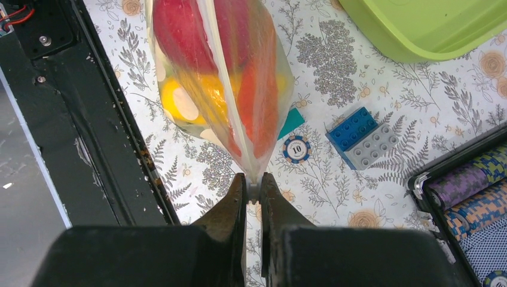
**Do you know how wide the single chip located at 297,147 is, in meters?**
~0.039 meters.

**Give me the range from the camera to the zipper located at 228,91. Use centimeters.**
~14.4 centimeters.

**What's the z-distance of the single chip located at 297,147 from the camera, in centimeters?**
~36.8 centimeters.

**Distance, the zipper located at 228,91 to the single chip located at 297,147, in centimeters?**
~23.9 centimeters.

